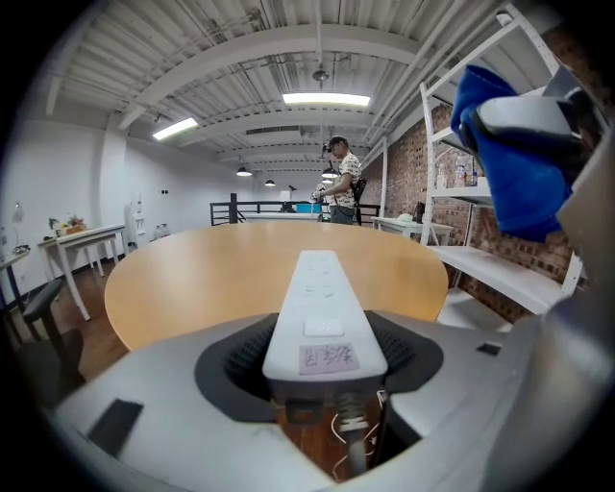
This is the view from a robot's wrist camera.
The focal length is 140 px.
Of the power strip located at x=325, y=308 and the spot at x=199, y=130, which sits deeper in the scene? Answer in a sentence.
For the power strip located at x=325, y=308 versus the spot at x=199, y=130, the deeper object is the spot at x=199, y=130.

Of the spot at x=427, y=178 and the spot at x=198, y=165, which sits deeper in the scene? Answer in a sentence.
For the spot at x=427, y=178 versus the spot at x=198, y=165, the deeper object is the spot at x=198, y=165.

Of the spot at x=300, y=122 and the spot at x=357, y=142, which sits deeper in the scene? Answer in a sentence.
For the spot at x=300, y=122 versus the spot at x=357, y=142, the deeper object is the spot at x=357, y=142.

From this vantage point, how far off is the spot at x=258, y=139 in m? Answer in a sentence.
Relative to the camera, the spot at x=258, y=139 sits at a depth of 2.93m.

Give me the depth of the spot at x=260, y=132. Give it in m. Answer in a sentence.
The range from the camera to the spot at x=260, y=132 is 2.60m.

